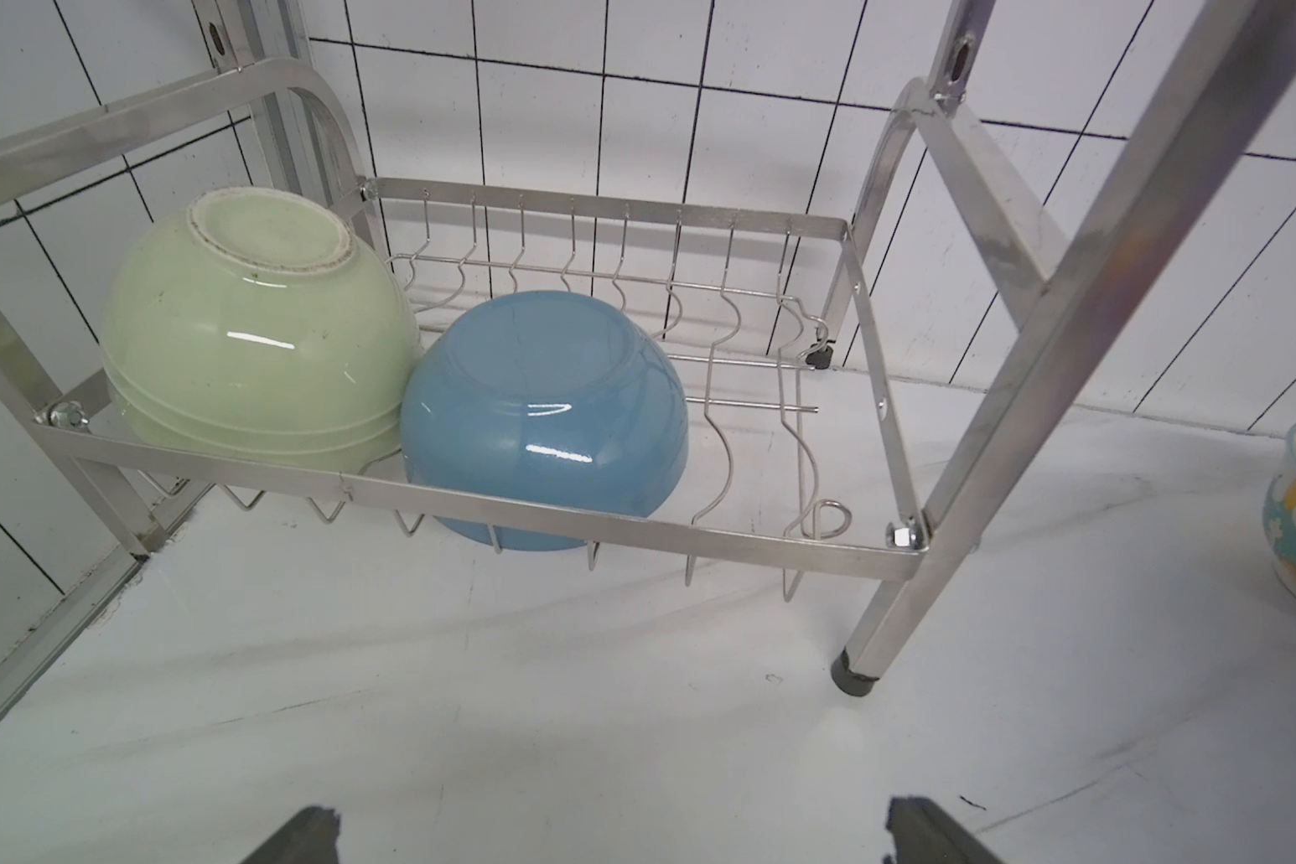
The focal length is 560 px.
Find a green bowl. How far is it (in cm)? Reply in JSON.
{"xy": [258, 349], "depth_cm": 17.3}
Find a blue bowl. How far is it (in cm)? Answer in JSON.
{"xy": [547, 408], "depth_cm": 17.6}
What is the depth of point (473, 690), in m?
0.20
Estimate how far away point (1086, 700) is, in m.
0.22
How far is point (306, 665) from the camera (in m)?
0.20
